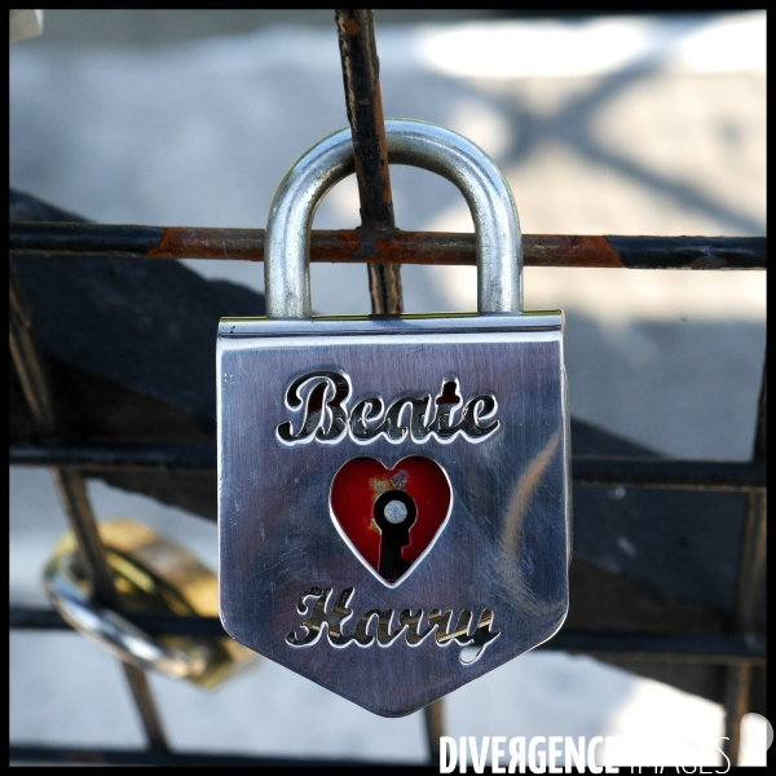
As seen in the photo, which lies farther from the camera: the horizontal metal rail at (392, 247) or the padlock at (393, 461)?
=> horizontal metal rail
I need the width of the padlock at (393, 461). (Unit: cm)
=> 5.3
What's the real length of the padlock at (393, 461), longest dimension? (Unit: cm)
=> 9.2
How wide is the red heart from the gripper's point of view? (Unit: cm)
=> 1.9
